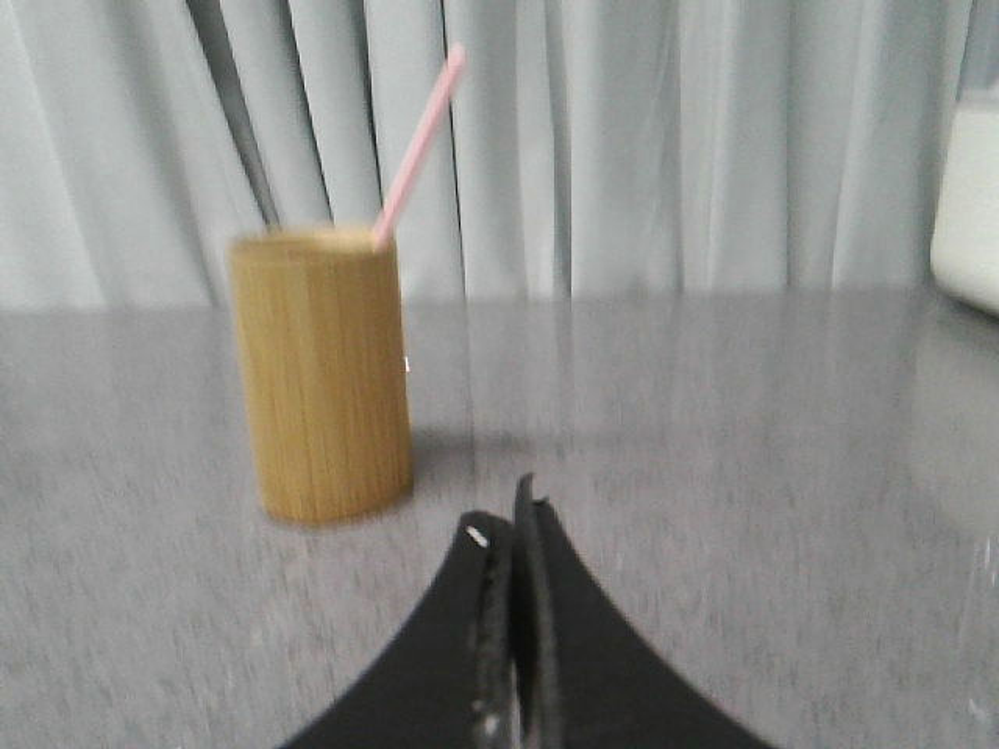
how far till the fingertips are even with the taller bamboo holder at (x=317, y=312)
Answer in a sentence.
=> The approach-axis offset between the TCP and the taller bamboo holder is 23.1 centimetres.
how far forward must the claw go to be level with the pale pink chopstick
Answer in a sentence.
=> In the gripper's forward direction, the gap from the tips to the pale pink chopstick measures 26.5 centimetres.
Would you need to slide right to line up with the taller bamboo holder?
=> no
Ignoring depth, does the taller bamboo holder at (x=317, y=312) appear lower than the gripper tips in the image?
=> No.
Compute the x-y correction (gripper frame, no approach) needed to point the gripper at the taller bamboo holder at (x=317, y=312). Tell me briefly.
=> Shift 8.4 centimetres left and 3.2 centimetres down.
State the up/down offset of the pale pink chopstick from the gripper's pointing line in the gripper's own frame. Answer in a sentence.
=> On the wrist cam picture, the pale pink chopstick is away from where the fingers aim, vertically, by 6.7 centimetres up.
